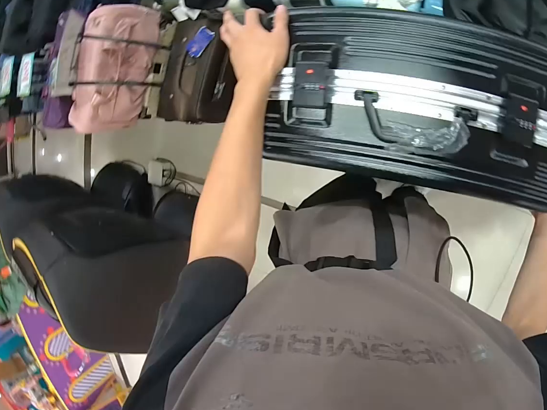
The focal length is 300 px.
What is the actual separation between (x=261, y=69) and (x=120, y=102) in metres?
0.81

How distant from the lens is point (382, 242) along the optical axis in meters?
0.43

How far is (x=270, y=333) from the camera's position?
23.1 cm

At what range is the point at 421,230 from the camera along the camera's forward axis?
464 millimetres

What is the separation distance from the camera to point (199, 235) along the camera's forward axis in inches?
12.99

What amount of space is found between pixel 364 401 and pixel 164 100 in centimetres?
116.7

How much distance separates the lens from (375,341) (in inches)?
8.73

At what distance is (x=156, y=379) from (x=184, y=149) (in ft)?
6.73

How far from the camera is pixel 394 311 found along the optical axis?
256 millimetres

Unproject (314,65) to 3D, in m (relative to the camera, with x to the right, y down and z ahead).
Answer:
(0.052, -0.205, 0.398)

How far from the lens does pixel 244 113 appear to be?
38.0 centimetres

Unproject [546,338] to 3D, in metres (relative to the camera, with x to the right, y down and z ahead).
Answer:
(0.324, 0.156, 0.217)

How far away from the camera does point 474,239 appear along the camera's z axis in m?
1.22

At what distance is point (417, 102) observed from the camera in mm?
358

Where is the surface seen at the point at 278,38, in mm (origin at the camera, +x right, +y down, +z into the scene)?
(-3, -245, 390)
